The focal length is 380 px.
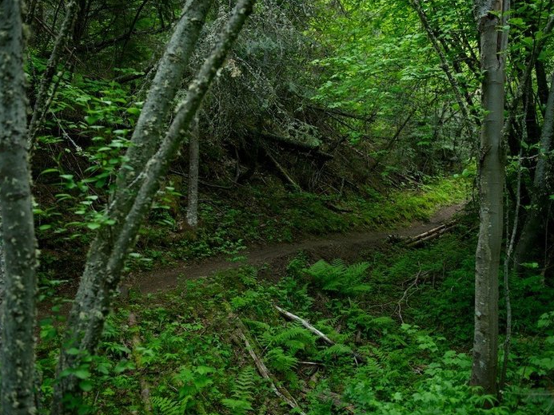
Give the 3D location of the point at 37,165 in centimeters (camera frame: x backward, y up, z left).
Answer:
(-979, 106, 603)

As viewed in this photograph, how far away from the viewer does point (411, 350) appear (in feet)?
22.0

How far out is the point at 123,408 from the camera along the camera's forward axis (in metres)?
4.31

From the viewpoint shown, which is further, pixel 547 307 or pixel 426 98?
pixel 426 98

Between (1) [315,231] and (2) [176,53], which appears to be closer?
(2) [176,53]

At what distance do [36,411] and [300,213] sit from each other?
11.9 meters

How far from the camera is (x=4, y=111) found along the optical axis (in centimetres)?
189

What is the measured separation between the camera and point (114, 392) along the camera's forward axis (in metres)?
4.42

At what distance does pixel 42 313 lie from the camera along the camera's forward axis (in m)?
6.38

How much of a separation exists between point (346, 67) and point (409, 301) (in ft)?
22.3

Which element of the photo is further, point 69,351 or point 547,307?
point 547,307

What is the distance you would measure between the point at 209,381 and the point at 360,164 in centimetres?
1675

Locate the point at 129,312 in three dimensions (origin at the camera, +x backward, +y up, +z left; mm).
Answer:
(-6251, -1709, 2385)

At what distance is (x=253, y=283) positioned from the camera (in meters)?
8.38

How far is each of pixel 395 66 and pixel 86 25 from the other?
25.0 ft

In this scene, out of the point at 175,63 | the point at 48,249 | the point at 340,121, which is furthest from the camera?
the point at 340,121

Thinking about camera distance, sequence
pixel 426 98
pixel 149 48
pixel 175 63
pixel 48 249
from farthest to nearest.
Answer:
pixel 426 98 → pixel 149 48 → pixel 48 249 → pixel 175 63

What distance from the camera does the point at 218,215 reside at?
1212 cm

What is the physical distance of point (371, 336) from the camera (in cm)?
761

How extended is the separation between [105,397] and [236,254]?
20.0 ft

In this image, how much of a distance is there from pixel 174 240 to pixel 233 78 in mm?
4542

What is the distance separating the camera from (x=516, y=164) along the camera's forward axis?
4.71 meters

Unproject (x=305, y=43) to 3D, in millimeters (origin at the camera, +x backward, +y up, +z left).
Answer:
(-10444, 4515, -798)
